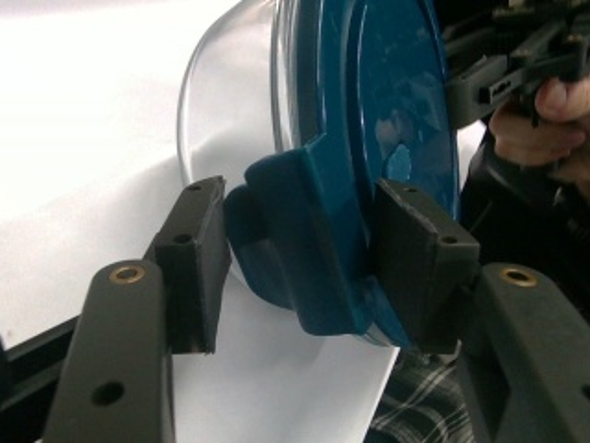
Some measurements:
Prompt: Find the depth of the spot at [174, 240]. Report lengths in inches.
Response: About 3.1 inches

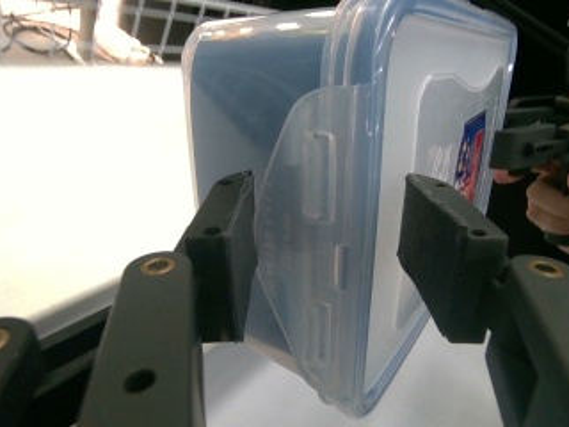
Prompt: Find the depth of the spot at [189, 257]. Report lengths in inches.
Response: About 3.3 inches

